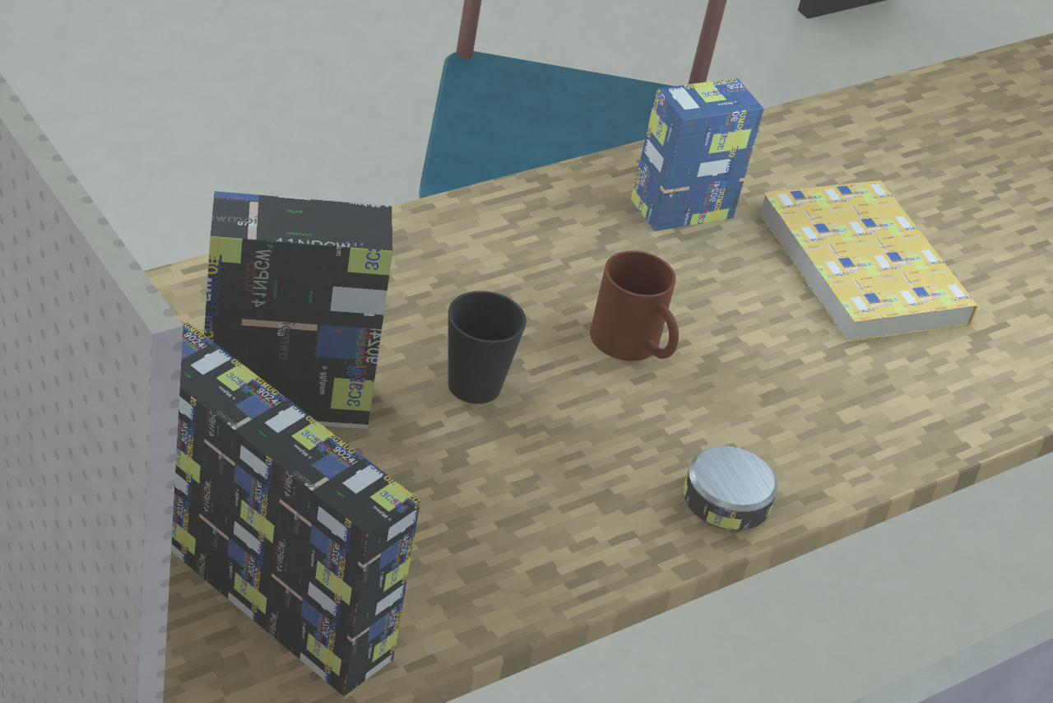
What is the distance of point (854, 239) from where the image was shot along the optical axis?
217.0 centimetres

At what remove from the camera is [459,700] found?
2793 mm

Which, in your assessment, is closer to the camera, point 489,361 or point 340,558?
point 340,558

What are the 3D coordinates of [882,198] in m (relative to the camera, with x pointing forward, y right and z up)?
(2.238, 0.404, 0.173)

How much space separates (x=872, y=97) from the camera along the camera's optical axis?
245.1cm

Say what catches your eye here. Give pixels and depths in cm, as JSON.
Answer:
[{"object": "can", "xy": [730, 488], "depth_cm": 183.4}]

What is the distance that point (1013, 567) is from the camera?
10.396 ft

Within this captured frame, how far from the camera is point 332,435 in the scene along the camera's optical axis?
157.6 cm

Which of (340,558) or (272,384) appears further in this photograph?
(272,384)

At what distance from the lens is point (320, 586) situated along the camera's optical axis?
1.58 metres

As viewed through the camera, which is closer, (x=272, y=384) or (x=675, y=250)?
(x=272, y=384)

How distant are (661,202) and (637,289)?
157 millimetres

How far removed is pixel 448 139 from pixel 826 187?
91.3 cm

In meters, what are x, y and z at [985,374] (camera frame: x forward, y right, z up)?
(2.074, 0.483, -0.025)

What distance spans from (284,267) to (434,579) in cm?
30.5

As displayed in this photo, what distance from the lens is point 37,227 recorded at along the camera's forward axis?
1.31m

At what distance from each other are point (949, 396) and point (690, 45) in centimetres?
228.1

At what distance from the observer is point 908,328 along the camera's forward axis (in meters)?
2.10
